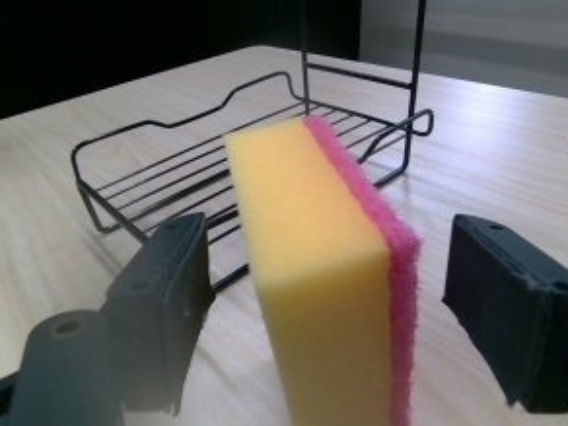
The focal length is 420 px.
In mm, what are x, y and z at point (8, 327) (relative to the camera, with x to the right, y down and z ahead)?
(-144, 60, 222)

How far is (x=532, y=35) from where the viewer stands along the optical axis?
117.1 cm

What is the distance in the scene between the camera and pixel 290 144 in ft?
0.376

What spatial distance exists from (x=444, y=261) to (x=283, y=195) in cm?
16.2

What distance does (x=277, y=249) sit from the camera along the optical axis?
0.260 feet

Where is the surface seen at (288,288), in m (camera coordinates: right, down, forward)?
(0.001, 0.013, 0.074)

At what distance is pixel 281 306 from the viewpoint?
75 millimetres

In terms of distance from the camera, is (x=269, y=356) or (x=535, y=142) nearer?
(x=269, y=356)

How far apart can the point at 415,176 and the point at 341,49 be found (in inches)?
42.91

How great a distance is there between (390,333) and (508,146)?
309 mm

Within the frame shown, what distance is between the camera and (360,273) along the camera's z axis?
76 millimetres

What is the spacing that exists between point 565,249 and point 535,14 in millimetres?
1206

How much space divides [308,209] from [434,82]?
43.2cm

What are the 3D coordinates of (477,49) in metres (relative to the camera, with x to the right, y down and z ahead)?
(0.596, -0.503, 1.290)

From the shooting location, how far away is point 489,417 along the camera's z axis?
155 millimetres

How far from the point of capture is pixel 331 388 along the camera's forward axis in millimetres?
73

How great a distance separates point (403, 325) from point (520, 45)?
1402 millimetres

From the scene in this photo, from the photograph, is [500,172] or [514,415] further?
[500,172]

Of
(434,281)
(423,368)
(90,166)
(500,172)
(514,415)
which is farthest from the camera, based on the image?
(90,166)

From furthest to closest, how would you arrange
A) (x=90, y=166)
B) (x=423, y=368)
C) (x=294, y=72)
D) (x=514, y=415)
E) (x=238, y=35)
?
(x=238, y=35) > (x=294, y=72) > (x=90, y=166) > (x=423, y=368) > (x=514, y=415)

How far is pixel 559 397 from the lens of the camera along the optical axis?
0.222 feet

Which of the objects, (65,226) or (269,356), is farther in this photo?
(65,226)

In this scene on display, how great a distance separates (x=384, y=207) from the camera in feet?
0.281
